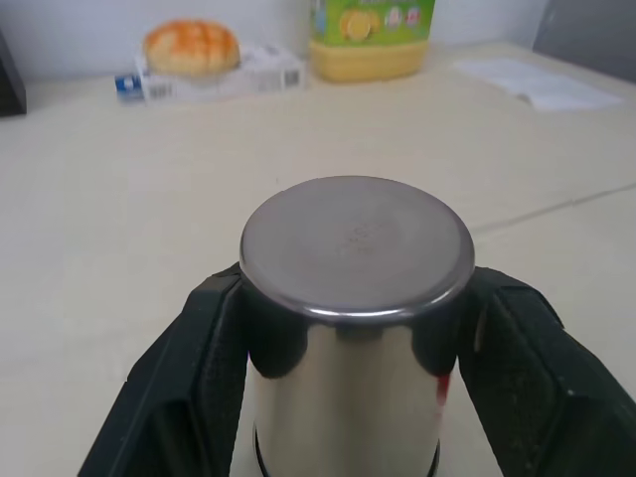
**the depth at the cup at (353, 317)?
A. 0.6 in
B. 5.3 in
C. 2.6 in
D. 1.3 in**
C. 2.6 in

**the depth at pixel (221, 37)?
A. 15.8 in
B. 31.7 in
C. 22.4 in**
A. 15.8 in

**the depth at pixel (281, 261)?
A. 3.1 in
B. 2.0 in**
A. 3.1 in

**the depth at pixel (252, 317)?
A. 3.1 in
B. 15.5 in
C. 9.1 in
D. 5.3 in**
A. 3.1 in

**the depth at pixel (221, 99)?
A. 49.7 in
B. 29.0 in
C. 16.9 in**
C. 16.9 in

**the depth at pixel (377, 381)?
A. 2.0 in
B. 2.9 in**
B. 2.9 in

